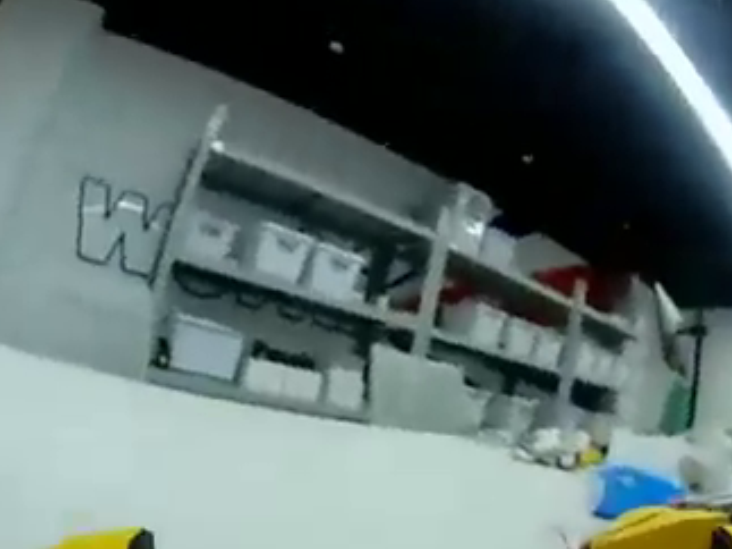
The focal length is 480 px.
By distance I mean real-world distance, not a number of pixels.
[request] Work out how far the point at x=57, y=146 is from the point at x=232, y=298.
[reply] 62.6 in
[request] Need to know the nearer one: the point at x=41, y=466 or the point at x=57, y=146.
[reply] The point at x=41, y=466
[request] quick q: the point at x=370, y=534 farther from cam than the point at x=381, y=452?
[reply] No
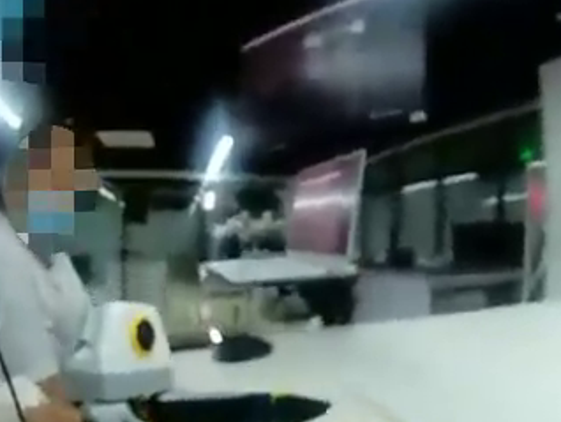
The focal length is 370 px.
[request] Work out how far the point at x=524, y=265 is from the point at x=535, y=324.
[reply] 90.7 in
[request] Need to know the nearer one: the point at x=357, y=106 or the point at x=401, y=263.
[reply] The point at x=357, y=106
[request] quick q: the point at x=535, y=324 farther from cam than the point at x=524, y=265?
[reply] No
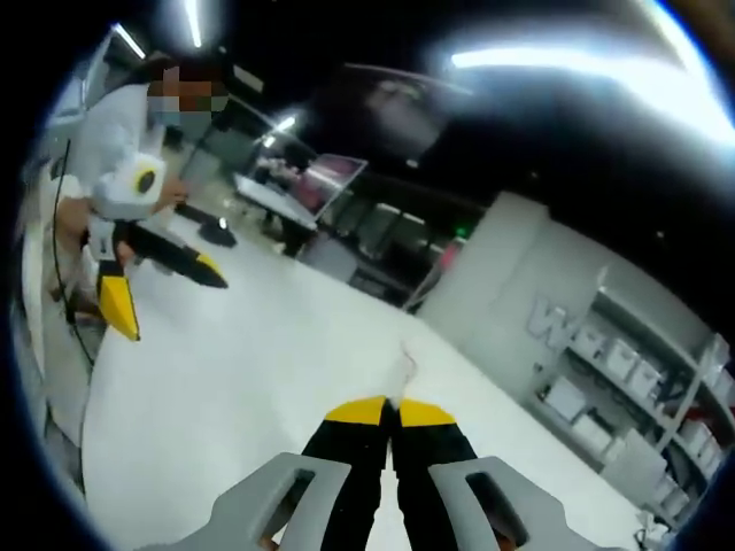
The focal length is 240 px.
[request] Work out how far the point at x=369, y=92 is from the point at x=253, y=98.
[reply] 146.5 in
[request] Need to know the nearer one: the point at x=253, y=98 or the point at x=569, y=370.
[reply] The point at x=569, y=370
[request] quick q: the point at x=462, y=347 farther from cam than the point at x=550, y=409?
[reply] Yes
